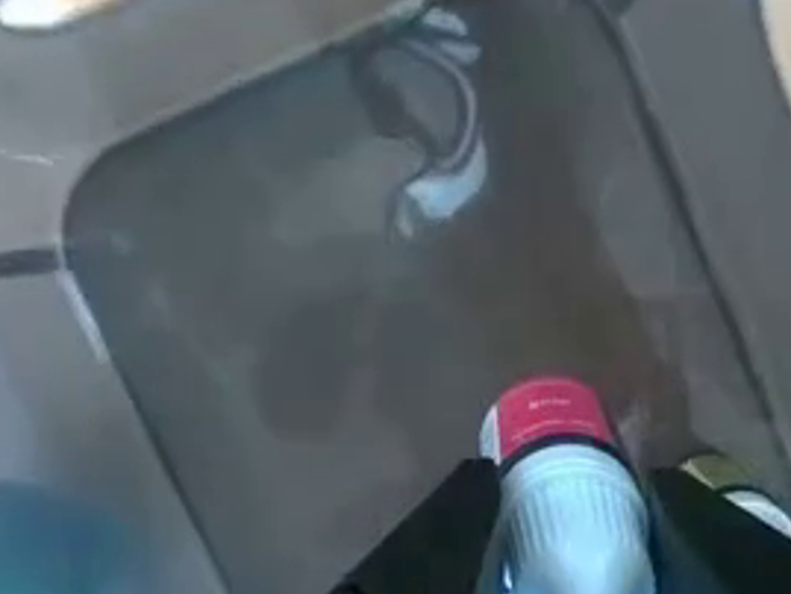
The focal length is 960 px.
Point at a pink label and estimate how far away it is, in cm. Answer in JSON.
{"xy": [551, 404], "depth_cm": 11.5}
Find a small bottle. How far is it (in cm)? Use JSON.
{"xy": [571, 492], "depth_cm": 9.8}
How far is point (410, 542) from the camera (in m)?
0.084
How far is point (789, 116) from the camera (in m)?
0.193
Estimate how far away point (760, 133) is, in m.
0.193
